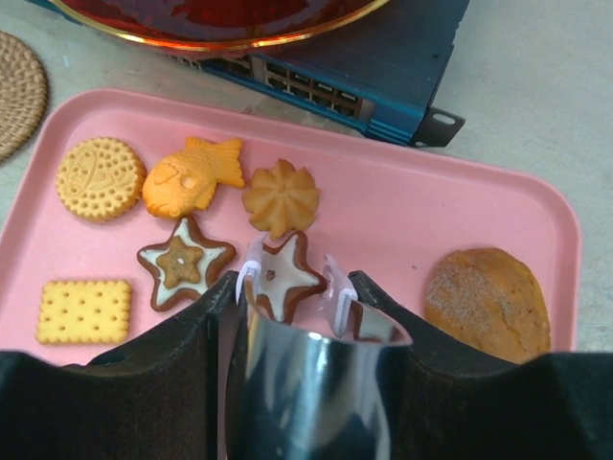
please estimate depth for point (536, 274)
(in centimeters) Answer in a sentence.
The estimated depth of point (536, 274) from the camera is 23.0 centimeters.

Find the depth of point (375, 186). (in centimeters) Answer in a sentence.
Point (375, 186) lies at roughly 24.0 centimeters from the camera.

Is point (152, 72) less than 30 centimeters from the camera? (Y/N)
Y

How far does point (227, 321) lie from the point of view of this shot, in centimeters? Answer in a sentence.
Looking through the camera, point (227, 321) is about 10.2 centimeters away.

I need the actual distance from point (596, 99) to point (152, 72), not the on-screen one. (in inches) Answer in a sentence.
distance from point (596, 99) to point (152, 72) is roughly 11.0 inches

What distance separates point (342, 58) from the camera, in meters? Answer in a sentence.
The camera sees point (342, 58) at a depth of 0.216 meters.

